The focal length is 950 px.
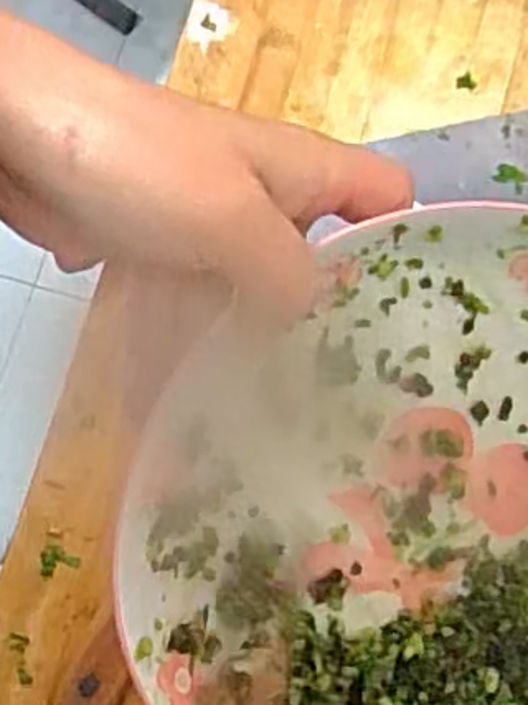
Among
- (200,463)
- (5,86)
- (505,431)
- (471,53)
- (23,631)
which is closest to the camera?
(5,86)

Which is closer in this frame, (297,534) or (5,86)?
(5,86)

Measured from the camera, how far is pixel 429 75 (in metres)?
0.512

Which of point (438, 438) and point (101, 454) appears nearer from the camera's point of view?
point (438, 438)

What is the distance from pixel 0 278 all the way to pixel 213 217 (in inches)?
43.69

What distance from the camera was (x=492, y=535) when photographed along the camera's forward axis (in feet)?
1.016

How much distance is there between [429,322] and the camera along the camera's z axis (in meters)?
0.292

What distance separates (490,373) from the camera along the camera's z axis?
0.982 feet

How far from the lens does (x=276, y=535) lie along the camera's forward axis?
0.296 meters

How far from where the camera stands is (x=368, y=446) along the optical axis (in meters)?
0.296

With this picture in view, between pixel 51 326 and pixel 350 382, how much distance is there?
1030 mm

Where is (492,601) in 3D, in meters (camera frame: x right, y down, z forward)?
(0.075, 0.082, 0.305)

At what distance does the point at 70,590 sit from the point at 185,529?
164 millimetres

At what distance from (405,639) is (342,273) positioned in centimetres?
12.2

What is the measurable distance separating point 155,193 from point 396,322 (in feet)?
0.313

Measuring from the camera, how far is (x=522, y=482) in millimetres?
310

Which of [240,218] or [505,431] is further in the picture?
[505,431]

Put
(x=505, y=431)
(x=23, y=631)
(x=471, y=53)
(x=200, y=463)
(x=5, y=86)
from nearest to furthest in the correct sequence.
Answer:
(x=5, y=86), (x=200, y=463), (x=505, y=431), (x=23, y=631), (x=471, y=53)

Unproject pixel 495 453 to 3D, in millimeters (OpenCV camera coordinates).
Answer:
(75, 33, 305)

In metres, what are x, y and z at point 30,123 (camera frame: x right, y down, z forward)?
(-0.053, -0.050, 0.222)

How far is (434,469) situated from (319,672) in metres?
0.075

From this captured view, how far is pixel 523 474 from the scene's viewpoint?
309 millimetres

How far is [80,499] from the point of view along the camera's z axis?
1.426 feet
